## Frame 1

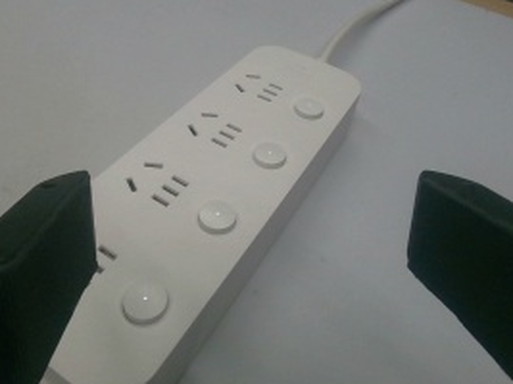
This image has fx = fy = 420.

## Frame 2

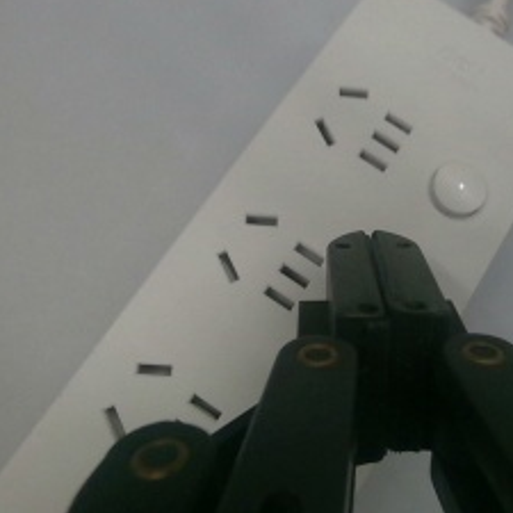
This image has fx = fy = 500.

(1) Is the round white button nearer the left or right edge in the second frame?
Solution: right
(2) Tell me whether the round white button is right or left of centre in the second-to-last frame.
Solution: left
